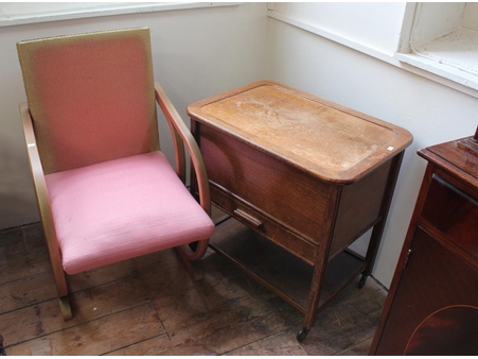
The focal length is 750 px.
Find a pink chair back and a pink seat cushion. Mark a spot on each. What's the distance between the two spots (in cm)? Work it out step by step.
Pink chair back: pixel (90, 97), depth ≈ 258.0 cm
Pink seat cushion: pixel (122, 211), depth ≈ 238.3 cm
Gap across the image ≈ 40.7 cm
Depth gap = 258.0 − 238.3 = 19.7 cm
Distance = √(gap across the image² + depth gap²) = √(40.7² + 19.7²) = 45.2 cm
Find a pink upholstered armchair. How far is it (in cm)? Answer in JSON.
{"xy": [106, 155], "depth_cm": 267.8}
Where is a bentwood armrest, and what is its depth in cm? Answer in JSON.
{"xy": [41, 191], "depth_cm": 230.7}
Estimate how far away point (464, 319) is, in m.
1.852
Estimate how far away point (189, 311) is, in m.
2.591
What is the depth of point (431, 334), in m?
1.961
